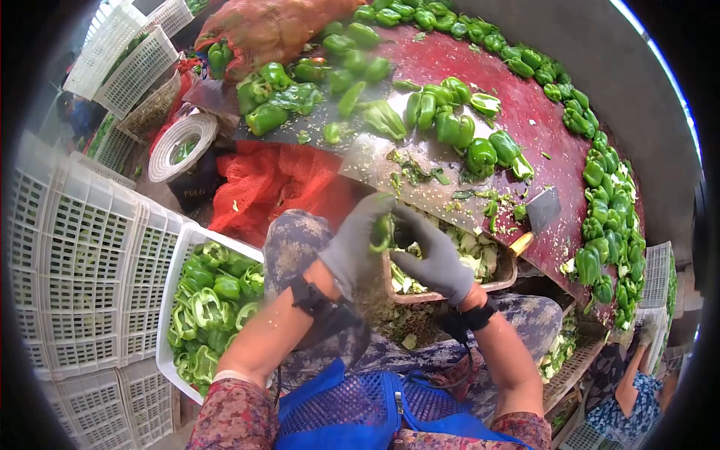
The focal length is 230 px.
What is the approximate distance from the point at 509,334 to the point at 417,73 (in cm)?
72.9

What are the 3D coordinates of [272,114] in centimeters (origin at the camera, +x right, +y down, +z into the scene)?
(-22.8, -32.4, 51.8)

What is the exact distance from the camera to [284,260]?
325 mm

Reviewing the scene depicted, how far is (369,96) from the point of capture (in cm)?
56.2

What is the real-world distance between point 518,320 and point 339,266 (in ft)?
1.204

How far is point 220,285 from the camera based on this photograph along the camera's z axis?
500 millimetres

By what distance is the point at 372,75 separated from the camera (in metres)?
0.523

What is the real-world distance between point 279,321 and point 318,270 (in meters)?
0.086

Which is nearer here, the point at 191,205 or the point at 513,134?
the point at 513,134

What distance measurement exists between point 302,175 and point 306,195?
62 millimetres

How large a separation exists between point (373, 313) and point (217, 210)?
617 mm

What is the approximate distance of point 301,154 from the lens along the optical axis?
0.617 metres

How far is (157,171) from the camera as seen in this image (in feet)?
1.782

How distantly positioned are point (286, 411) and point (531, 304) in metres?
0.487

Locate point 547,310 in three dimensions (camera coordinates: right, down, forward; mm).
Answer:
(364, 141, 316)

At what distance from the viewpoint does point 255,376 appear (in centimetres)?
24.9

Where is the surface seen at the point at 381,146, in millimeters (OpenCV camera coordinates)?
(55, -221, 529)

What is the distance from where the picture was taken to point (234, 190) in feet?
2.062

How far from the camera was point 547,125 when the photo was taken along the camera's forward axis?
54.0cm
